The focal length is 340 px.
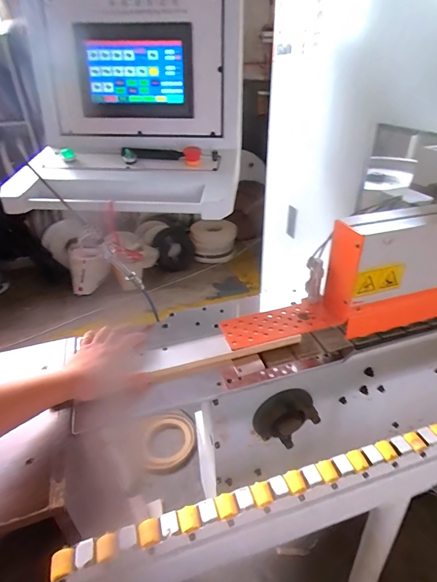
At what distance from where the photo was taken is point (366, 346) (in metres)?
0.691

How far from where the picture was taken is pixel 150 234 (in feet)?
8.991

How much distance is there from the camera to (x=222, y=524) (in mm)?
448

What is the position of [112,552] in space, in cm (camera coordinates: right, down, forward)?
(-12.5, 31.1, 42.2)

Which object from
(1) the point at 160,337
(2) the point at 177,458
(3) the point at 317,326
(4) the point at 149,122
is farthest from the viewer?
(2) the point at 177,458

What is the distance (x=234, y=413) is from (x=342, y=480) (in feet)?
0.795

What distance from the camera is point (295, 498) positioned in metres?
0.465

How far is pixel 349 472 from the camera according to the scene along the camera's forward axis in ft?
1.582

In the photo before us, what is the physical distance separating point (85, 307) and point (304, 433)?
6.393 feet

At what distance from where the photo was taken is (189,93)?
30.38 inches

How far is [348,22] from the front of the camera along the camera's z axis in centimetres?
72.2

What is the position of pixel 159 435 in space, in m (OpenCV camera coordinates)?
(-0.256, 0.635, 1.534)

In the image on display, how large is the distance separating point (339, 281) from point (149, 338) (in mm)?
390

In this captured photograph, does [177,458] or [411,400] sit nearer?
[411,400]

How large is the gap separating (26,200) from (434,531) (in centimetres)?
153.8

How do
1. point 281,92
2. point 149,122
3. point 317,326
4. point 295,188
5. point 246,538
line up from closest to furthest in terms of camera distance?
point 246,538 < point 317,326 < point 149,122 < point 281,92 < point 295,188

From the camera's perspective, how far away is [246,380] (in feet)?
2.093

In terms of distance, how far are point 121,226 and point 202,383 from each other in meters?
2.146

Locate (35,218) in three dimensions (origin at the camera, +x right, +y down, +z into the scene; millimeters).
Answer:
(-1243, -493, 2347)

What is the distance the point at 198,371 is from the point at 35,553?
0.560 metres

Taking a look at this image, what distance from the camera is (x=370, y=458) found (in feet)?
1.632

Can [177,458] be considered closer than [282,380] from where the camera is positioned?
No

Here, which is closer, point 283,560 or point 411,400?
point 411,400
